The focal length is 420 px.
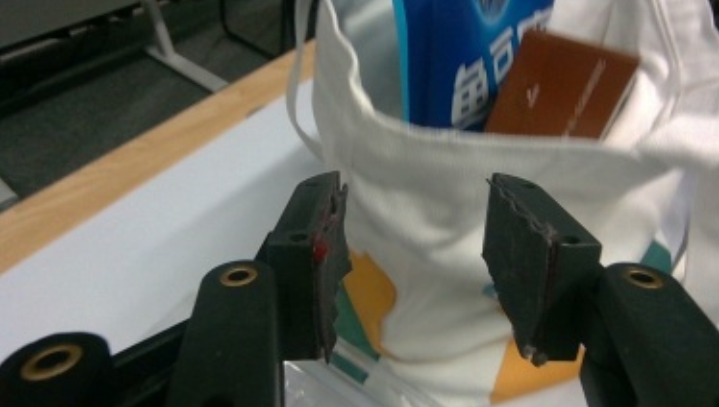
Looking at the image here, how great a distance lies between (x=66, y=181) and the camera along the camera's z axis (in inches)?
16.02

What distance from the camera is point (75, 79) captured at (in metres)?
1.614

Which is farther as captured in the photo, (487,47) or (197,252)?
(197,252)

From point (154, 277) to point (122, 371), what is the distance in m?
0.277

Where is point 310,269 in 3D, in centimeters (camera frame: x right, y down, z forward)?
(-0.9, 1.2, 7.6)

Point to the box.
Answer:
(560, 87)

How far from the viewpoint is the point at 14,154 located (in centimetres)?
131.8

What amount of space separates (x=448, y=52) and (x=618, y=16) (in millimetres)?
185

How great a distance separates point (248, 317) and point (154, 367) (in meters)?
0.017

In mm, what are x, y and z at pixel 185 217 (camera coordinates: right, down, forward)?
(-144, 12, 350)

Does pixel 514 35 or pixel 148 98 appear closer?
pixel 514 35

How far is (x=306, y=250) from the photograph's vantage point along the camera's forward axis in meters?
0.075

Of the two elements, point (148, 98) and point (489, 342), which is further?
point (148, 98)

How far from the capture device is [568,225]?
0.077m

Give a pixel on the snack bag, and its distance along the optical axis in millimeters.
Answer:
(460,41), 190 millimeters

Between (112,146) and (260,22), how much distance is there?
93.6cm

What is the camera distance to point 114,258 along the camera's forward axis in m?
0.322

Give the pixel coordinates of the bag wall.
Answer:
(643,156)

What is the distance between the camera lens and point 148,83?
5.236 ft

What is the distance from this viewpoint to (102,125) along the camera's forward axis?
141.8 cm
